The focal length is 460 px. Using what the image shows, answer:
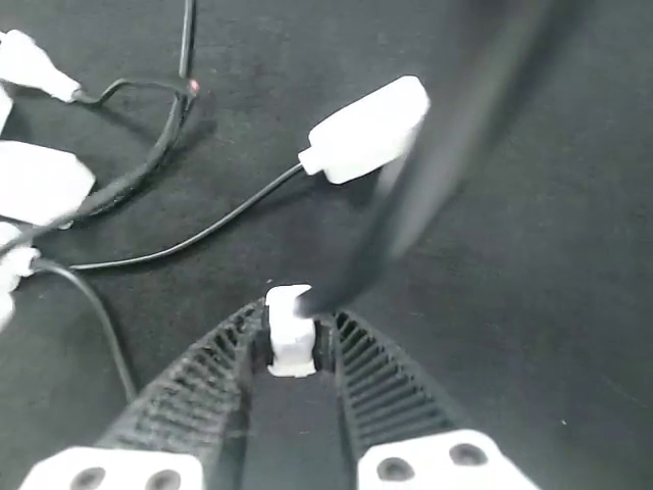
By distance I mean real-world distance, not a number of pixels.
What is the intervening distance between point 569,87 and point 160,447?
21.1cm

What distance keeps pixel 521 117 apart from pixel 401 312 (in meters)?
0.100

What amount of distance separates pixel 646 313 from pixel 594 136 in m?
0.076

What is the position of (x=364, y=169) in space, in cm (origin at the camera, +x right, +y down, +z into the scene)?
(1.8, -2.8, 19.4)

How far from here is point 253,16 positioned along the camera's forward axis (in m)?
0.222

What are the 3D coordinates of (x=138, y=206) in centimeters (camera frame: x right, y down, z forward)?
(-8.1, -1.4, 20.6)

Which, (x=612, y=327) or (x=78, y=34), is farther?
(x=78, y=34)

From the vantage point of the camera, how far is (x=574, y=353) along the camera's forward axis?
182 millimetres

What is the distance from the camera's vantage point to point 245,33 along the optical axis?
22.0 cm

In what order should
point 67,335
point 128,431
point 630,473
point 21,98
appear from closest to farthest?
point 128,431 < point 630,473 < point 67,335 < point 21,98

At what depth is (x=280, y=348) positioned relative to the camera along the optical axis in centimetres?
12.0

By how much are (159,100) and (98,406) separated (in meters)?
0.136

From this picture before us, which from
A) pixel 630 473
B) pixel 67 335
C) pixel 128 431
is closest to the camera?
pixel 128 431

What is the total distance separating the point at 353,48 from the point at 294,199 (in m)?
0.077

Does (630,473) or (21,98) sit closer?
(630,473)

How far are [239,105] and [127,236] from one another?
3.03 inches

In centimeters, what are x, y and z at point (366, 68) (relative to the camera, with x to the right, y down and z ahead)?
(2.1, -7.7, 21.3)

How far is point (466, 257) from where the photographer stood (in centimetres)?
19.3

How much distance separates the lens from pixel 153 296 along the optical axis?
0.198 m

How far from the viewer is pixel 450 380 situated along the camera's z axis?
0.602 ft

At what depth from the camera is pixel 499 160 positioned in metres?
0.200

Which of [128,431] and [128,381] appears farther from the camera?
[128,381]

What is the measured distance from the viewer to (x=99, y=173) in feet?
0.691
